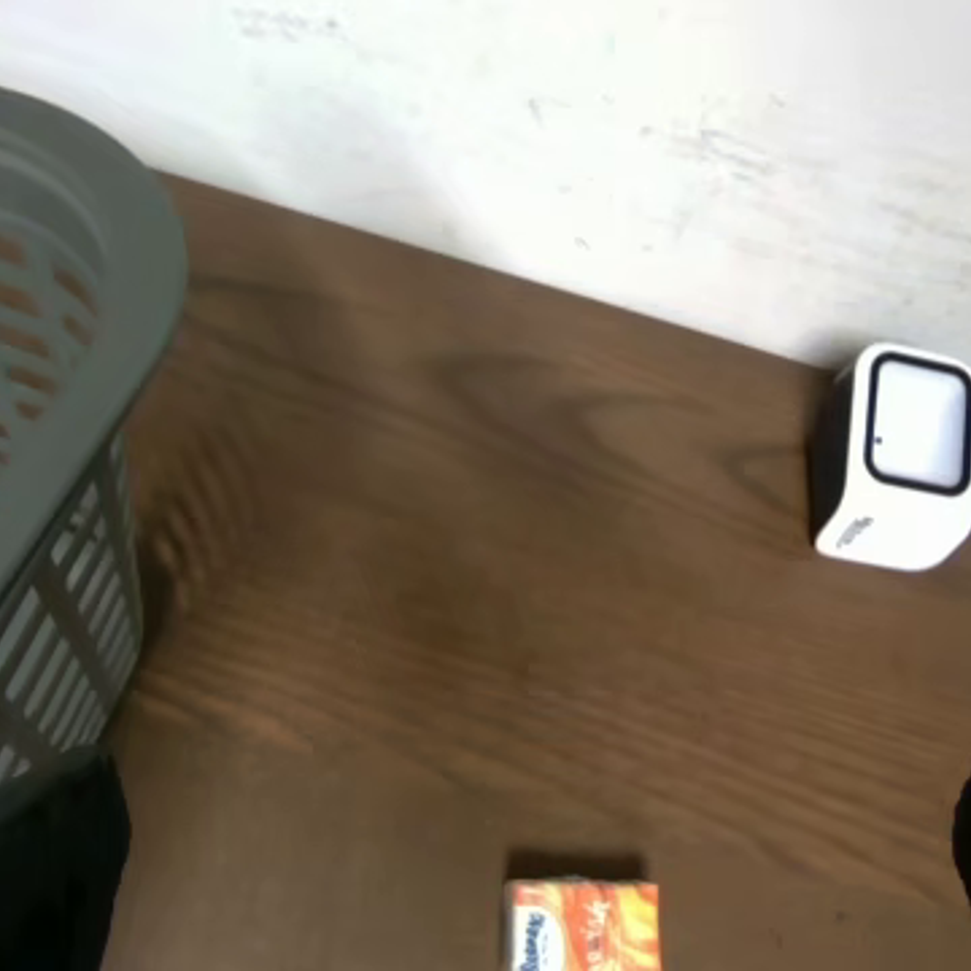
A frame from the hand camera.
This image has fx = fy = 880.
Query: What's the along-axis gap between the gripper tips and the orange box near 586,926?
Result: I'd say 0.203 meters.
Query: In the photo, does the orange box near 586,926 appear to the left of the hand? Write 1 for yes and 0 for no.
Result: 0
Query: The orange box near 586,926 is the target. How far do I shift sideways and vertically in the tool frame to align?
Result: Go 0.024 meters right and 0.289 meters down.
